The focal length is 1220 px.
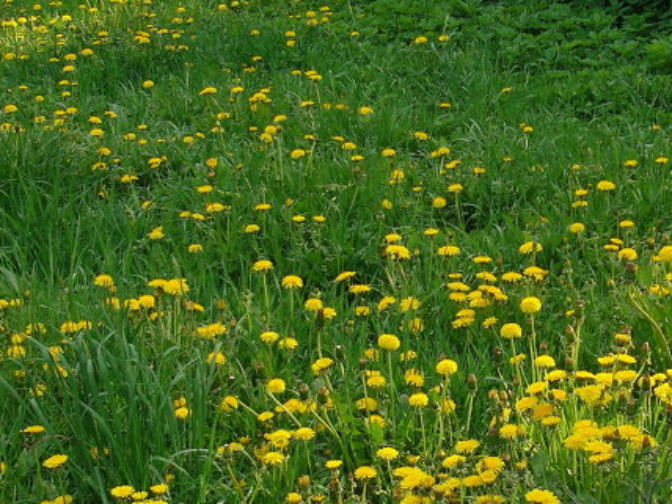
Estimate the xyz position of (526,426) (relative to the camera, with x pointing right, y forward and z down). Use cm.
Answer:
(46, 288, 42)

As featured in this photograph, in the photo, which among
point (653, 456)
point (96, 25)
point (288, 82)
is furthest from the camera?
point (96, 25)

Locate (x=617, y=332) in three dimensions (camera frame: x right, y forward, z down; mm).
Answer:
(851, 3608, 238)

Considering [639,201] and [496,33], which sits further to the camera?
[496,33]

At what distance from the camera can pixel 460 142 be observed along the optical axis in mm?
5575

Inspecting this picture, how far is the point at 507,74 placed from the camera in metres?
6.80

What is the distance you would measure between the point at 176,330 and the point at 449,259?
107 centimetres

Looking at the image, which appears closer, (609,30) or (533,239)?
(533,239)

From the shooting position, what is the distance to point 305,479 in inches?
113

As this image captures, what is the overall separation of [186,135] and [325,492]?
3190 millimetres

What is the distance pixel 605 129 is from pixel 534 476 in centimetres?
322

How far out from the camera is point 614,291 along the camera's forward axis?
3.84 m

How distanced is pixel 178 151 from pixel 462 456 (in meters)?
3.07

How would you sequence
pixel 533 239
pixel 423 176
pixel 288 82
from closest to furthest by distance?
pixel 533 239 < pixel 423 176 < pixel 288 82

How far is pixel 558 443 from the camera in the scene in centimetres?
294

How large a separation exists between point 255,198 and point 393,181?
55 centimetres

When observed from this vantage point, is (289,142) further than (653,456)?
Yes

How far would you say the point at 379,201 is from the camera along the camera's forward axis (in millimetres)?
4828

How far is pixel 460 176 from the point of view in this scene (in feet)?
16.5

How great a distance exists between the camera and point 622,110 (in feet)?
20.1

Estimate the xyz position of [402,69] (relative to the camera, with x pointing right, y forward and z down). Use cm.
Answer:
(39, 696, -101)

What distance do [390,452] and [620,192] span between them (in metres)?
2.37

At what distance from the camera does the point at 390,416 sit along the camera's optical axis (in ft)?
10.8
